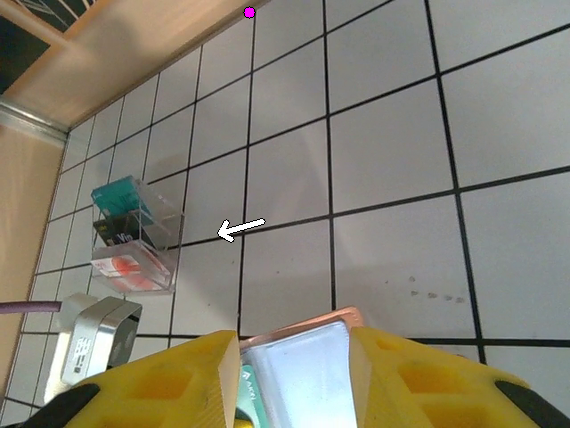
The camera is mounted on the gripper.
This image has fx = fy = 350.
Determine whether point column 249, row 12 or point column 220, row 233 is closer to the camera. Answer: point column 220, row 233
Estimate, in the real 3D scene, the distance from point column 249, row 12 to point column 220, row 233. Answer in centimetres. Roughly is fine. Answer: 30
